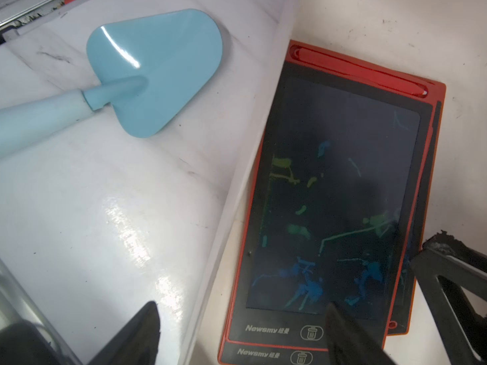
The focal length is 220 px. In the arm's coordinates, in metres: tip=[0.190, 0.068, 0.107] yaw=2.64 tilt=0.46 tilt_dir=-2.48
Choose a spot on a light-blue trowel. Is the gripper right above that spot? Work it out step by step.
Light-blue trowel: at (153, 70)
Going straight down, the gripper lands at: (225, 248)
Offset right in the picture ≈ -0.050 m
Offset up in the picture ≈ 0.125 m
Picture right, in the arm's axes = (cos(yaw), sin(yaw)) = (cos(2.64), sin(2.64)) = (-0.877, 0.481)
Picture up, in the arm's axes = (-sin(yaw), cos(yaw)) = (-0.481, -0.877)
Move = offset right × picture right + offset up × picture up = -0.050 × (-0.877, 0.481) + 0.125 × (-0.481, -0.877) = (-0.016, -0.134) m
Target = tip + move = (0.190, 0.068) + (-0.016, -0.134) = (0.174, -0.066) m
Length of the move = √((-0.016)² + (-0.134)²) = 0.135 m
Lined up (within 0.02 m)? 0.135 ≥ 0.02, so no
